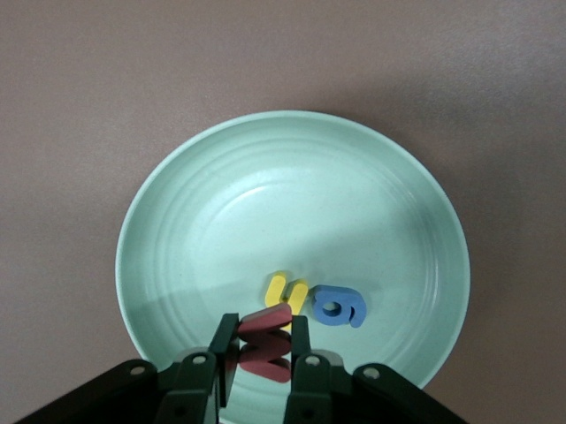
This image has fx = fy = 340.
Prompt: Does the red letter at (264, 344) appear deeper in the image than the spot at (378, 187)? Format: JSON
Response: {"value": false}

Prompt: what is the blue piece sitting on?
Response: the pale green plate

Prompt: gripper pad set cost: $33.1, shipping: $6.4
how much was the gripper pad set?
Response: The gripper pad set cost $33.1.

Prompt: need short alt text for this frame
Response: Gripper holding an object over a plate

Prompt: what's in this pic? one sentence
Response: A black gripper holds a red piece over a pale green plate with a yellow piece and a blue piece near it, on a brownish surface.

